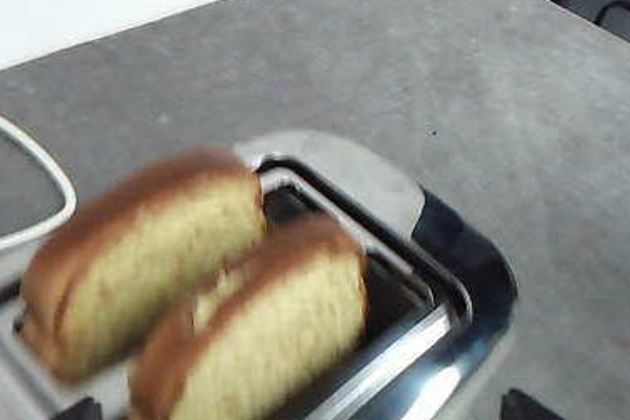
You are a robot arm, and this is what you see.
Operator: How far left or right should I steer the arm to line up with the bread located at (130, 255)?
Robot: left by 62mm
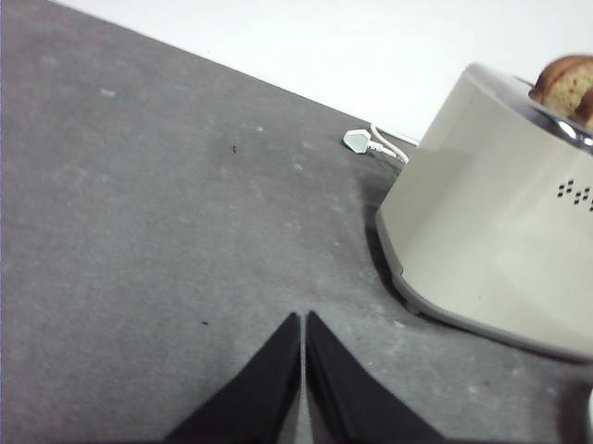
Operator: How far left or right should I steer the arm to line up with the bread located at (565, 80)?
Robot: right by 208mm
